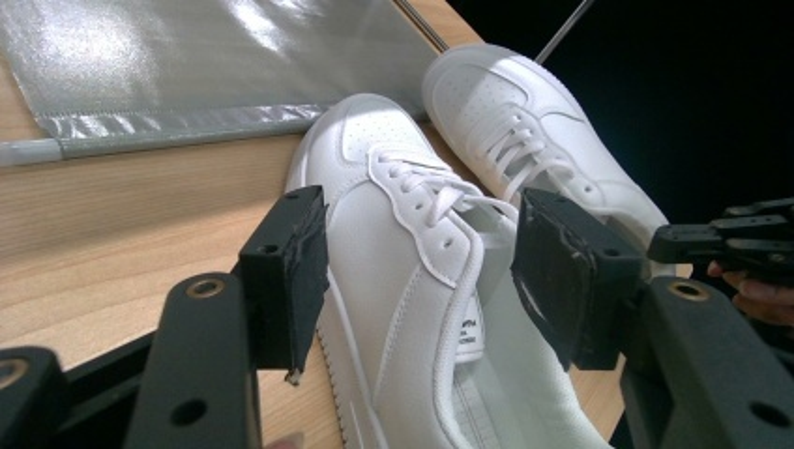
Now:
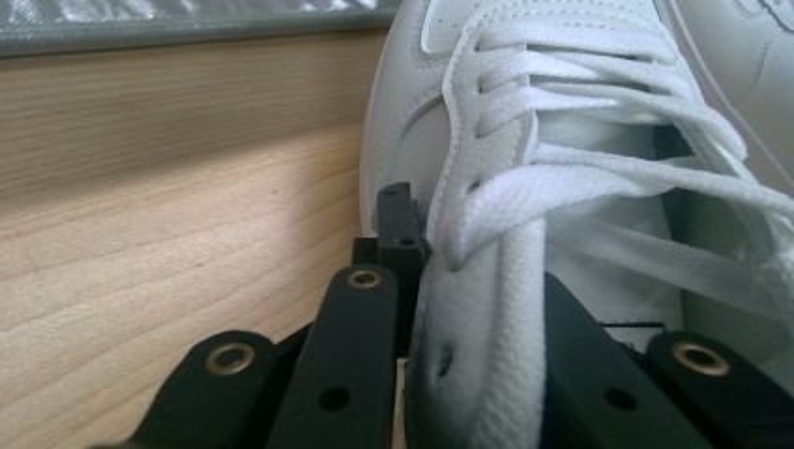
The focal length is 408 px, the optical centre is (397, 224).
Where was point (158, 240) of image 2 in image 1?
[163, 268]
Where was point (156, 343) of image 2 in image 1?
hidden
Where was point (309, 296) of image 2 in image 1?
hidden
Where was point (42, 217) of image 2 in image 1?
[88, 253]
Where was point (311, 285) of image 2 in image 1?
hidden
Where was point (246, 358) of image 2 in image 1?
on the gripper
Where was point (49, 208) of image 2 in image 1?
[93, 248]
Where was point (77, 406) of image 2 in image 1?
hidden
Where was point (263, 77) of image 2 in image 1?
[234, 165]
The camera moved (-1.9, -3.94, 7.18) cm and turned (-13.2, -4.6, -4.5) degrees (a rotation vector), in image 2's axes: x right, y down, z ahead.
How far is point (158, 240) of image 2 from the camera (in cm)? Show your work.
Match in image 1: (163, 268)
Lens distortion: small
Without the rotation = (163, 268) rotated by (13.2, 4.6, 4.5) degrees = (204, 157)
Parallax in y = 157 - 240 = -83 px
Pixels from centre = 157 - 224 = -67 px
Depth = (focal length * move down - pixels from centre * move ahead) / parallax = (408 * (-3.94) - (-67) * 7.18) / (-83) = (-1607.52 - (-481.06)) / (-83) = -1126.46 / (-83) = 13.6 cm
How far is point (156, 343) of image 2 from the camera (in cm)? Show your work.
Match in image 1: hidden, so can't triangulate
Estimated depth: about 12.4 cm
